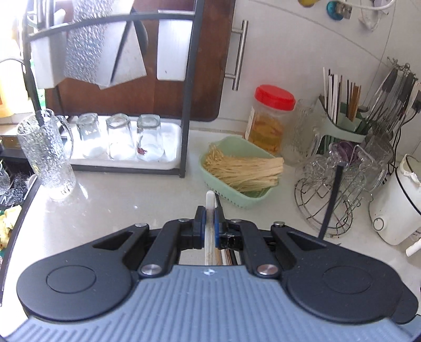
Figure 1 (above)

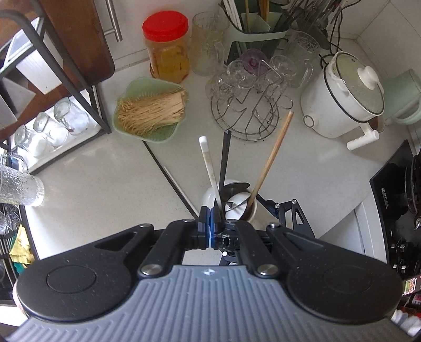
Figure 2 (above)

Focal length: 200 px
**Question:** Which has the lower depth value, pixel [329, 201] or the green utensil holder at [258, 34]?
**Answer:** green utensil holder at [258, 34]

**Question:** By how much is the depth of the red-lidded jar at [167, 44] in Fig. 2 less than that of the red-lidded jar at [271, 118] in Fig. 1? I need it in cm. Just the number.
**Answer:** 7.0

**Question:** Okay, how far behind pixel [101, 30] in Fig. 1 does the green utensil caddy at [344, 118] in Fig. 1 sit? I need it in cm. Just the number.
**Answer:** 22.2

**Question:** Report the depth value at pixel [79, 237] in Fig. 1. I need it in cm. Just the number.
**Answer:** 25.9

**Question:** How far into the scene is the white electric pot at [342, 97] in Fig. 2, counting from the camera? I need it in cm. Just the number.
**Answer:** 33.4

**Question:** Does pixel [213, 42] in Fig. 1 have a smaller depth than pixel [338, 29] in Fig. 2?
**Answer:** Yes

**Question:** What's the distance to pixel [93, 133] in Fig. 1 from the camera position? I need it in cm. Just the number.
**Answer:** 37.8

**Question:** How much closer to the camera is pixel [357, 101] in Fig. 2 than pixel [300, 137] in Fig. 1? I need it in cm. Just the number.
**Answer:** 12.7

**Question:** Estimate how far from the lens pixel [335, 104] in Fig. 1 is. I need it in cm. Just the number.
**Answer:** 36.0

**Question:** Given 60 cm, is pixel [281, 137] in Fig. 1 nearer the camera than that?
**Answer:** Yes

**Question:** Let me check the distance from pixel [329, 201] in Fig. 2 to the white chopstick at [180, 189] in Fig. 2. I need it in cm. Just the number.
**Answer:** 36.6

